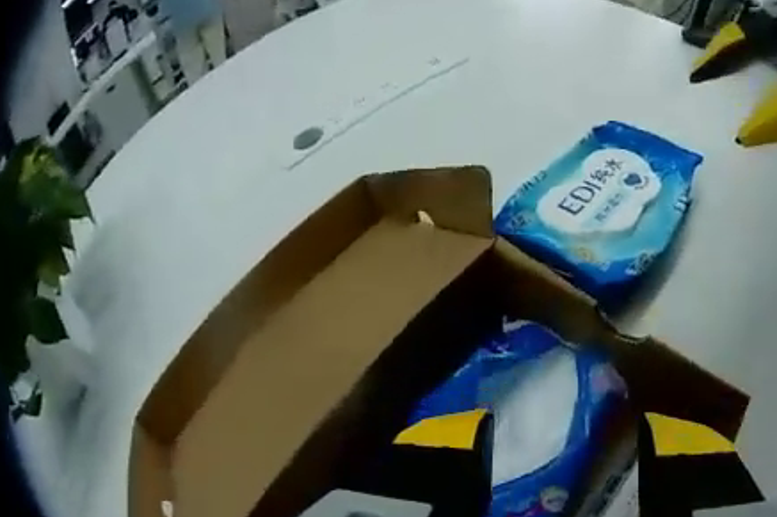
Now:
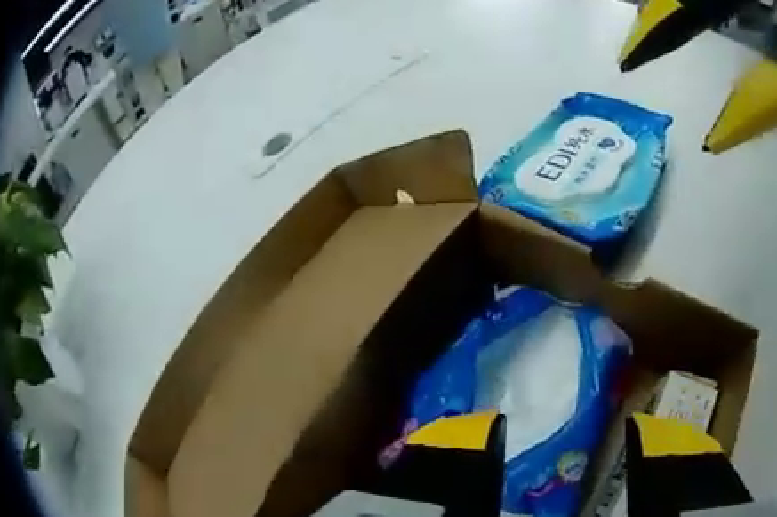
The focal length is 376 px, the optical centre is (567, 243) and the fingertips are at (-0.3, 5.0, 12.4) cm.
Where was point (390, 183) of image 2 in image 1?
[413, 203]
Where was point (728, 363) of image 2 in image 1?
[719, 420]
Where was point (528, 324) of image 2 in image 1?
[531, 362]
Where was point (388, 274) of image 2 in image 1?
[402, 297]
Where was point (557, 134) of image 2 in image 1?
[584, 164]
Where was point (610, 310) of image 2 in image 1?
[611, 357]
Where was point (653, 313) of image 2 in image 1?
[651, 367]
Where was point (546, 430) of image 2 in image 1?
[534, 463]
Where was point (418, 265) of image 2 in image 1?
[431, 296]
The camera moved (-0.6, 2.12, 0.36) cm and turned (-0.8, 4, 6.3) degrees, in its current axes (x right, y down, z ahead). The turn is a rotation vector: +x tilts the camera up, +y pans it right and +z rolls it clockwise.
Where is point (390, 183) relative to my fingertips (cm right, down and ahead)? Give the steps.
Match in image 1: (413, 203)
Lens distortion: too large to triangulate
Estimated depth: about 22.8 cm
Right of the camera: about -11.8 cm
Down from the camera: about -4.0 cm
From the fingertips = (right, down, depth) - fingertips = (-11.8, -4.0, 22.8) - (-0.3, 5.0, 12.4) = (-11.5, -9.0, 10.4) cm
Between the fingers? no
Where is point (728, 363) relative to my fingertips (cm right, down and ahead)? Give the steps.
Match in image 1: (719, 420)
Lens distortion: too large to triangulate
Estimated depth: about 16.9 cm
Right of the camera: about 8.1 cm
Down from the camera: about 6.0 cm
From the fingertips = (right, down, depth) - fingertips = (8.1, 6.0, 16.9) - (-0.3, 5.0, 12.4) = (8.4, 1.0, 4.5) cm
Between the fingers? no
